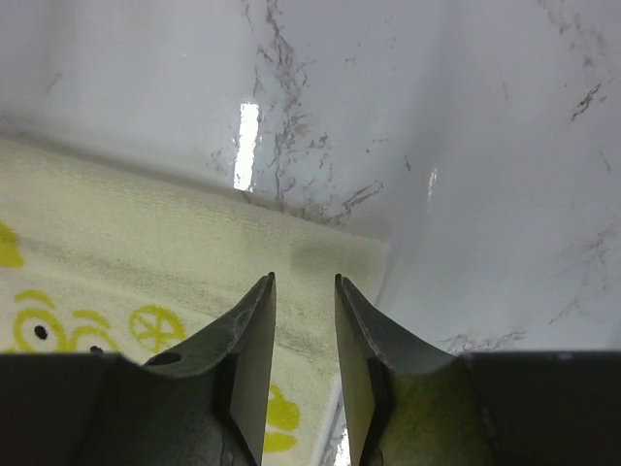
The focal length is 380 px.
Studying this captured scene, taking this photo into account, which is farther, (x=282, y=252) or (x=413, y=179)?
(x=282, y=252)

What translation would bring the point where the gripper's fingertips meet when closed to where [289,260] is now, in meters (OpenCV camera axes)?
(-0.007, -0.008, 0.028)

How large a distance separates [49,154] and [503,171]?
207 millimetres

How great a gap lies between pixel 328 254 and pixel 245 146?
60 millimetres

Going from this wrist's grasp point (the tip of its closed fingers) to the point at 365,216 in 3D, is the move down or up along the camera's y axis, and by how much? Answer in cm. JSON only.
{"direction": "up", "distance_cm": 2.8}

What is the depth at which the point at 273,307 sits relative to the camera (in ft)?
0.455

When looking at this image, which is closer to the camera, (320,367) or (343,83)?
(343,83)

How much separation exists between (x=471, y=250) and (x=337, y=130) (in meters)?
0.075

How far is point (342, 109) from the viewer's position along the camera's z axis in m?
0.150

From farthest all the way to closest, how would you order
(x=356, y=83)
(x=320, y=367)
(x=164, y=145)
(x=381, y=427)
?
(x=320, y=367) > (x=164, y=145) > (x=356, y=83) > (x=381, y=427)

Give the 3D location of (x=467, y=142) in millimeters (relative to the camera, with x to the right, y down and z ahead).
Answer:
(61, -35, 145)

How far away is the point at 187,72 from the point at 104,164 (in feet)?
0.206

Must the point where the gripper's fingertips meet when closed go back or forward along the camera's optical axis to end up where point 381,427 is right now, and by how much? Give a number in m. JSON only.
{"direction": "back", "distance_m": 0.089}

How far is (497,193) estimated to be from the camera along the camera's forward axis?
5.85 inches

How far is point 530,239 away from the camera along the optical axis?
15.2cm

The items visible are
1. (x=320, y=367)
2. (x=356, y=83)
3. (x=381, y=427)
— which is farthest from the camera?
(x=320, y=367)

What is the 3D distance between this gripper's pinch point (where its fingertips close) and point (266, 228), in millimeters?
38

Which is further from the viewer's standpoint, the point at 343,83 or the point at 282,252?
the point at 282,252

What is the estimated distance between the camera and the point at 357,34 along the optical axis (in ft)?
0.460

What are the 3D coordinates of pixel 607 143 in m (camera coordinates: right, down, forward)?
(0.108, -0.033, 0.135)

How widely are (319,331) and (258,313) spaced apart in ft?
0.279

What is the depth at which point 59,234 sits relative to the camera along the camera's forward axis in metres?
0.200

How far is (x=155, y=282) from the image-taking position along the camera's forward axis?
19.6 cm

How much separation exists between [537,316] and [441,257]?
4.9cm

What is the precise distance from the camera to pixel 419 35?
5.36 inches

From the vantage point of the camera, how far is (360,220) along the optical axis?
0.164m

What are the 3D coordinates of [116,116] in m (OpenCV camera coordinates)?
(-0.087, -0.053, 0.171)
